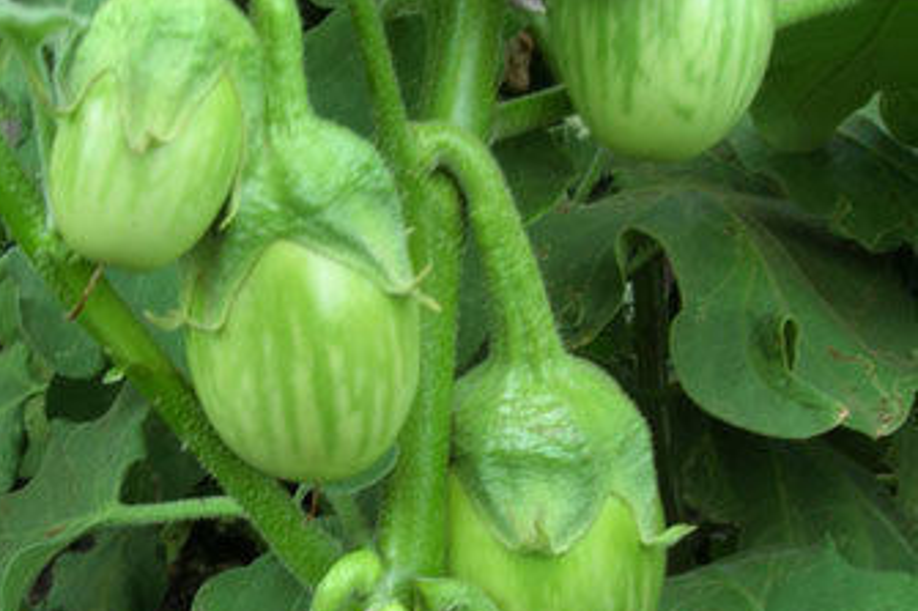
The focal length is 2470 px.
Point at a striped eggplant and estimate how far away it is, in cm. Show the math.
Position in the image: (308, 308)
Endpoints: (300, 480), (313, 116)
Apparent size = sqrt((313 - 300)**2 + (480 - 116)**2) = 364 px
Actual size ~ 6.9 cm
Depth = focal length * actual size / apparent size = 2470 * 6.9 / 364 = 46.8 cm
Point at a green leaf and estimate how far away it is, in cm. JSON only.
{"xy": [31, 527], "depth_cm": 68.8}
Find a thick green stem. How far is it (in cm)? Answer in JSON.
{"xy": [116, 316], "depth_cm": 52.1}
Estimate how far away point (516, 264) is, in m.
0.54
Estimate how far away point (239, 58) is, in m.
0.46
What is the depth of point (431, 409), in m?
0.54
